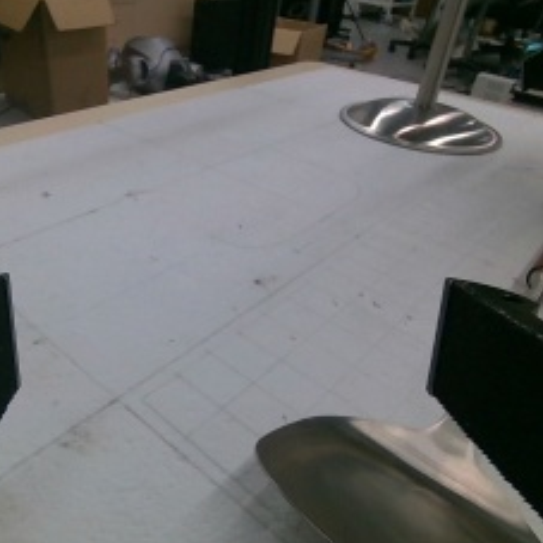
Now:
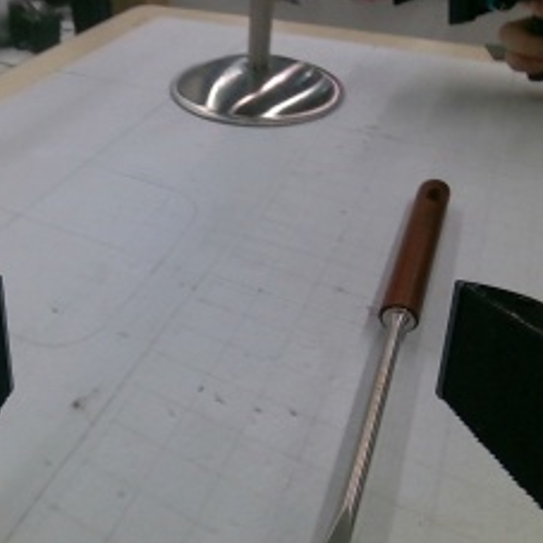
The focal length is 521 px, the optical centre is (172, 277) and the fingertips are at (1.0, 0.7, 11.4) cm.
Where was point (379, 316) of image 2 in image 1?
[525, 281]
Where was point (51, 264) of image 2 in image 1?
[237, 200]
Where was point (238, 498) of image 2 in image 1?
[389, 362]
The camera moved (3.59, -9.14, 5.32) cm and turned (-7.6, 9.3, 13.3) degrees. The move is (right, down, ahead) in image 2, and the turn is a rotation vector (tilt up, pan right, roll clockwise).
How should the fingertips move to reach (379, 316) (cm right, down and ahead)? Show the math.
Same point in image 1: (525, 281)
Lens distortion: small
Corrected for the turn = (525, 281) rotated by (7.6, -9.3, -13.3) degrees = (403, 148)
Shift in y = 148 - 316 = -168 px
Pixels from centre = 148 - 277 = -129 px
Depth = (focal length · move down - pixels from centre · move ahead) / shift = (521 · (-9.14) - (-129) · 5.32) / (-168) = (-4761.94 - (-686.28)) / (-168) = -4075.66 / (-168) = 24.3 cm
Right of the camera = (x - centre x) · depth / focal length = (379 - 172) · 24.3 / 521 = 9.7 cm
Down from the camera = (y - centre y) · depth / focal length = (316 - 277) · 24.3 / 521 = 1.8 cm
From the fingertips = (right, down, depth) - fingertips = (9.7, 1.8, 24.3) - (1.0, 0.7, 11.4) = (8.7, 1.1, 12.9) cm
Between the fingers? no
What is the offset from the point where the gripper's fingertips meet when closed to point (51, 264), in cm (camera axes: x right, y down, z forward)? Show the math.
Same point in image 1: (237, 200)
Lens distortion: small
Corrected for the turn = (237, 200) rotated by (7.6, -9.3, -13.3) degrees = (125, 125)
Shift in y = 125 - 264 = -139 px
Pixels from centre = 125 - 277 = -152 px
Depth = (focal length · move down - pixels from centre · move ahead) / shift = (521 · (-9.14) - (-152) · 5.32) / (-139) = (-4761.94 - (-808.64)) / (-139) = -3953.3 / (-139) = 28.4 cm
Right of the camera = (x - centre x) · depth / focal length = (51 - 172) · 28.4 / 521 = -6.6 cm
Down from the camera = (y - centre y) · depth / focal length = (264 - 277) · 28.4 / 521 = -0.7 cm
From the fingertips = (right, down, depth) - fingertips = (-6.6, -0.7, 28.4) - (1.0, 0.7, 11.4) = (-7.6, -1.4, 17.0) cm
Between the fingers? no
